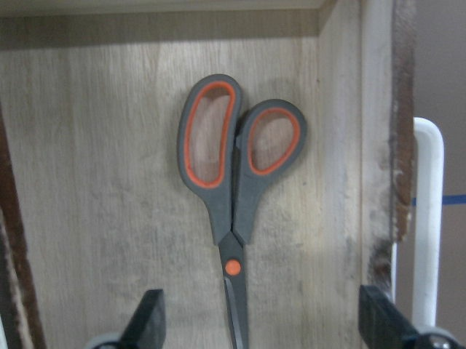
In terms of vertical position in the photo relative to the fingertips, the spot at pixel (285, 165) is further up.
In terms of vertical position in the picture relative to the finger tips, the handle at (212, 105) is further up.
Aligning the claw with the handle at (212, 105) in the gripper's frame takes 2.6 cm left and 9.5 cm up.
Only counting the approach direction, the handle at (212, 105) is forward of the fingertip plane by 5.8 cm.
